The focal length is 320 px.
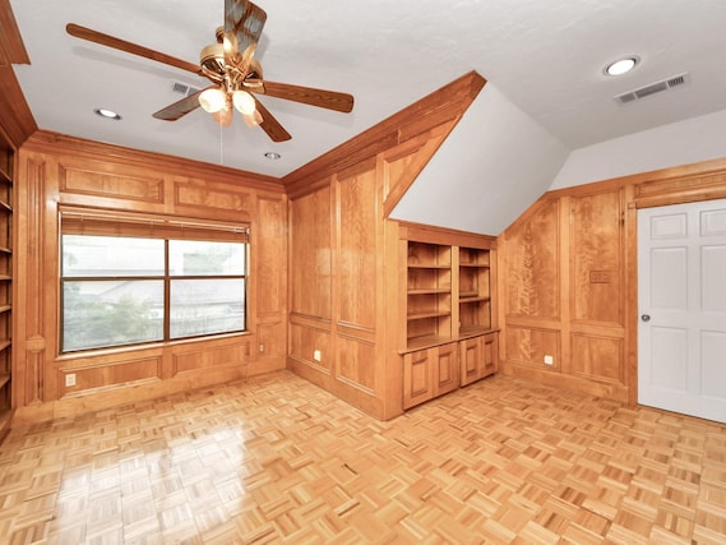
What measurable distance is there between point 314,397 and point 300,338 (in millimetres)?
986

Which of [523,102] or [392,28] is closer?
[392,28]

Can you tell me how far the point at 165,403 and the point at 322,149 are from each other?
10.6ft

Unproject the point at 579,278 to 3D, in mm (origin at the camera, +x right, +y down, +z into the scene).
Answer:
(2544, 74, 3663)

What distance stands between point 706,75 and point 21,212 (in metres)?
5.80

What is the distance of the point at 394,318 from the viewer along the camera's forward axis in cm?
312

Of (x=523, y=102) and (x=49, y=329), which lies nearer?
(x=523, y=102)

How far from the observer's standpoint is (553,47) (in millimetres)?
1945

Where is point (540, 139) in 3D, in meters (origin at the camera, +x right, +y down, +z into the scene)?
(1.79, -1.34, 3.16)

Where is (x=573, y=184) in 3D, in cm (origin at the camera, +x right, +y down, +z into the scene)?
(247, -103, 367)

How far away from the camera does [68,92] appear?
2.42 metres

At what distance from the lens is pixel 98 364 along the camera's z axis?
3.37 meters

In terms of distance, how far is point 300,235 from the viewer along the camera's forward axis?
4424mm

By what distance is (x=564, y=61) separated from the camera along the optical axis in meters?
2.08

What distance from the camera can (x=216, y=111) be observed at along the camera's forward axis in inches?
65.0

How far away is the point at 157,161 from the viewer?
12.0ft

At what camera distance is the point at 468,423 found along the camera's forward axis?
2.94 m

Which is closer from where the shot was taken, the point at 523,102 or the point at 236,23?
the point at 236,23

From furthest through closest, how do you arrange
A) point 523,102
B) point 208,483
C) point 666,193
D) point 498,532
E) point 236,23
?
point 666,193 > point 523,102 > point 208,483 > point 498,532 > point 236,23

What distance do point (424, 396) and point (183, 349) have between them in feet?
9.38

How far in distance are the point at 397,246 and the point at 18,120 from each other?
11.2 ft

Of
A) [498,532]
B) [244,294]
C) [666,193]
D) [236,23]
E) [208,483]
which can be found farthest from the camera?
[244,294]

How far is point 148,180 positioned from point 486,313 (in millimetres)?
4551
